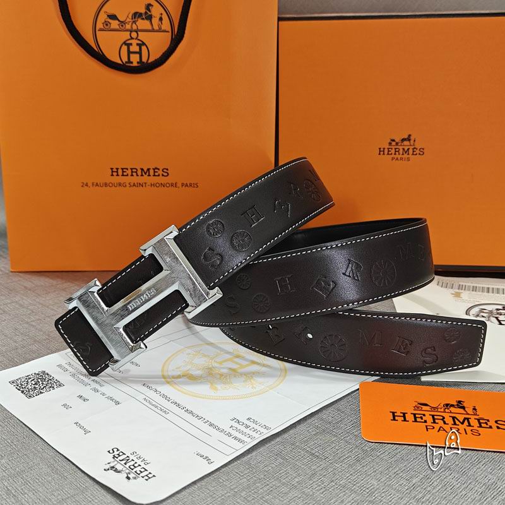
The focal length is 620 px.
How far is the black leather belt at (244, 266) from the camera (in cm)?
39.4
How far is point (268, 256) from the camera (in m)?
0.339
